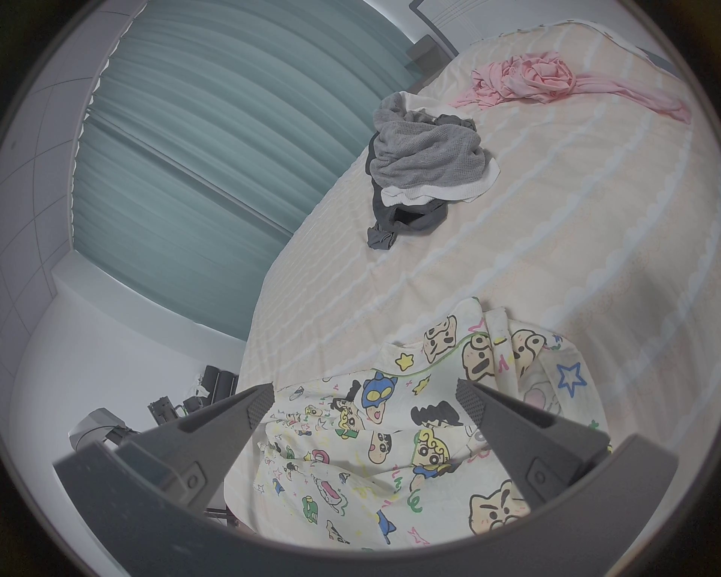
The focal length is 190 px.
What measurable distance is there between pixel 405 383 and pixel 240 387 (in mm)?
886

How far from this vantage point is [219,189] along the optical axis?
1142mm

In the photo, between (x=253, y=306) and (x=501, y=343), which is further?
(x=253, y=306)

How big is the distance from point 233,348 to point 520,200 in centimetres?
271.8

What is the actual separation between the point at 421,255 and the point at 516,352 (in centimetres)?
18.6

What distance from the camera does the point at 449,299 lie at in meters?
0.213

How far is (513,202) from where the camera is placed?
19.0 cm

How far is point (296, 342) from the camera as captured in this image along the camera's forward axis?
47.5 centimetres

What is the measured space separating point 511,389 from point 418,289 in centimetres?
16.9

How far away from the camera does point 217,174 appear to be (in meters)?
1.069

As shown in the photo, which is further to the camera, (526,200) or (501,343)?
(526,200)

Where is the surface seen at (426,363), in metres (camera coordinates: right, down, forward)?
(0.066, 0.074, 0.181)

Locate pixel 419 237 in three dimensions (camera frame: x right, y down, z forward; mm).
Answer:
(94, -82, 300)

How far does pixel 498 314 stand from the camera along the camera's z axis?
0.147m

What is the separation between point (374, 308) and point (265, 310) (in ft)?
2.566

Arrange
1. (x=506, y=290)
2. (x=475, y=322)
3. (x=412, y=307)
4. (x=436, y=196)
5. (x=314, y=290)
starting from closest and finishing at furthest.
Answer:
(x=475, y=322), (x=506, y=290), (x=412, y=307), (x=436, y=196), (x=314, y=290)

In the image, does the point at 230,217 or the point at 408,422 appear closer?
the point at 408,422

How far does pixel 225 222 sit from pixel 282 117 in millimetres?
890

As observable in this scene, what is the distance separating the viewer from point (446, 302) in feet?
0.704

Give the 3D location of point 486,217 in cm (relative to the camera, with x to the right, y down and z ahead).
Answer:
(16.3, -9.2, 21.6)

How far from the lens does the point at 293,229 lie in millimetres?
1486

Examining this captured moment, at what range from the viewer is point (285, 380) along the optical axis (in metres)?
0.425

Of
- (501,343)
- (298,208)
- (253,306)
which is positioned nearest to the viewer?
(501,343)
